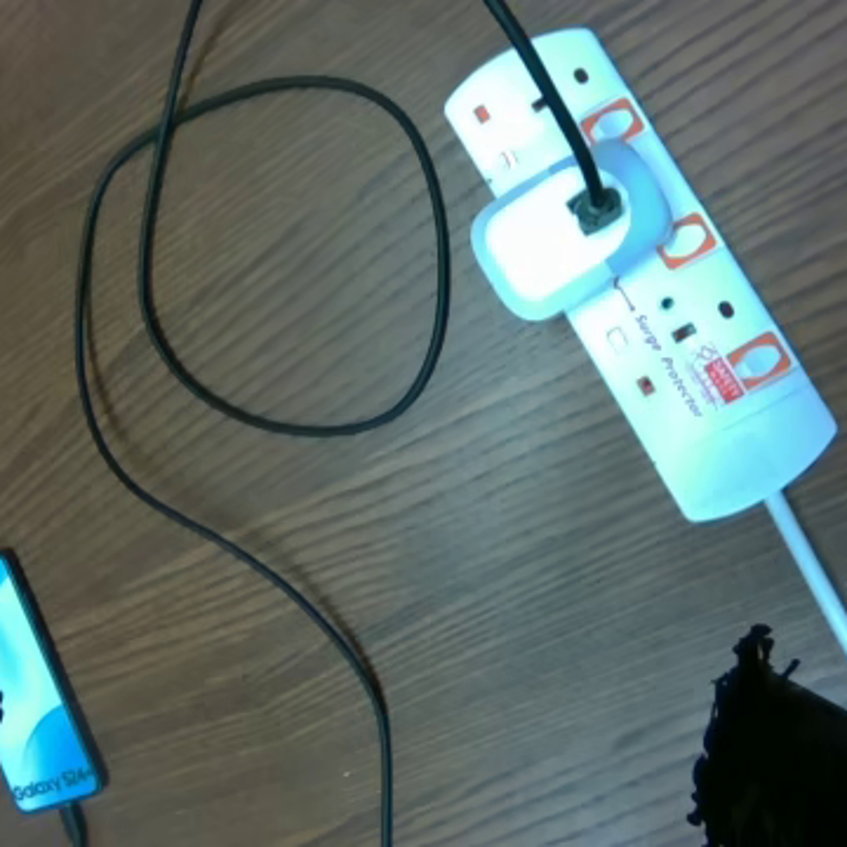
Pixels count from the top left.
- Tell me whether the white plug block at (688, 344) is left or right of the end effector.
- Right.
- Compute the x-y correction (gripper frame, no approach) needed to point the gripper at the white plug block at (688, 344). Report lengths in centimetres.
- 13.0 cm right / 2.5 cm down.
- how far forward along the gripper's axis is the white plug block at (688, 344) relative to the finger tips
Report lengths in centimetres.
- 21.0 cm.
